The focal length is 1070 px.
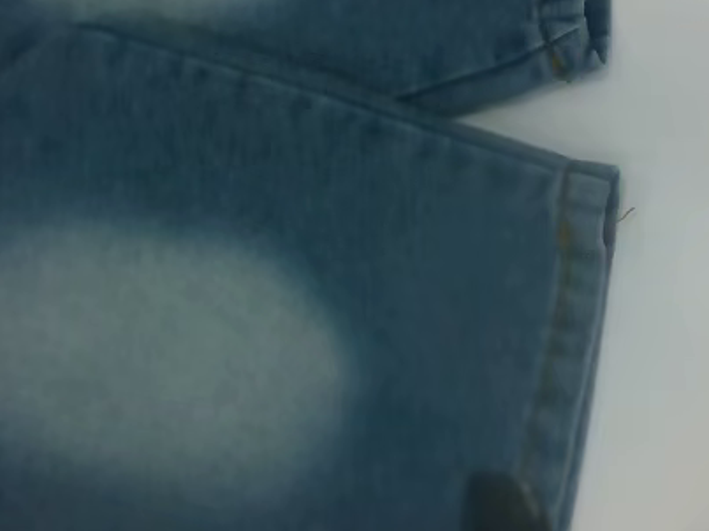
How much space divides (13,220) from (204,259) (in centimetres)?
8.4

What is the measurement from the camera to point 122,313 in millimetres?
409

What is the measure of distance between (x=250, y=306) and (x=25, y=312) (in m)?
0.093

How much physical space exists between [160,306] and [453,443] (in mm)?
122

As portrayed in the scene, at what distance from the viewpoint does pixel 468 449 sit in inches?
14.51

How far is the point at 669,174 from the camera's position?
1.250 feet

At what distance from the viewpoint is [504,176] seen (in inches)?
15.09

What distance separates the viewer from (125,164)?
420mm

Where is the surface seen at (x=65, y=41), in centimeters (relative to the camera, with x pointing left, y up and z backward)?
(11.9, 9.2, -43.8)

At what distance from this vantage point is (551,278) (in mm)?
375

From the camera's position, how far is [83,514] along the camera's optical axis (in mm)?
395

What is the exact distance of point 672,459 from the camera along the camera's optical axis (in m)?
0.357

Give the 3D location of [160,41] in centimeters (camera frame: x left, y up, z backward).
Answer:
(7.8, 9.1, -43.1)

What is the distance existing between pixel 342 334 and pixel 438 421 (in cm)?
4.6

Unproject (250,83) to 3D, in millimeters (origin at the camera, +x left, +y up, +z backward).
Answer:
(40, 71, -416)

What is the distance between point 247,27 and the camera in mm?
430

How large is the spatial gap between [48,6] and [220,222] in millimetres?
131

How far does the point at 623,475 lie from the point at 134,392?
177 millimetres
